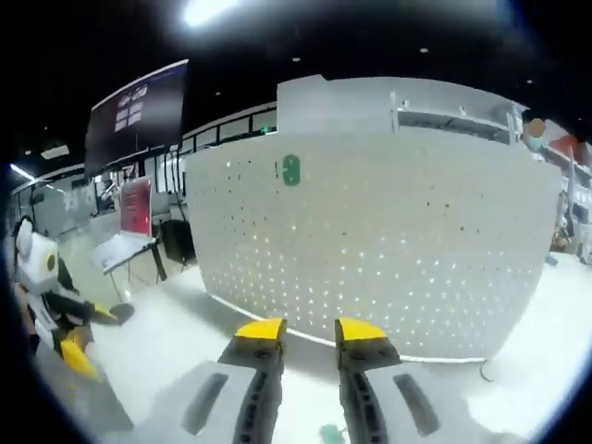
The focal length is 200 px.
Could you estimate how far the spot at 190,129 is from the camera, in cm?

413 cm, roughly.

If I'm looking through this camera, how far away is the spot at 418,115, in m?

Estimated at 1.65 m.

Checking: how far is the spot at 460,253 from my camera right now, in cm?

Approximately 19 cm.

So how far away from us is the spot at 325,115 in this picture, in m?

The camera is 2.49 m from the spot at 325,115.

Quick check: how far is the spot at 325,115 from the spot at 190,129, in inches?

Around 156 in, point to point.

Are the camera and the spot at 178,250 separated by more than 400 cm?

no

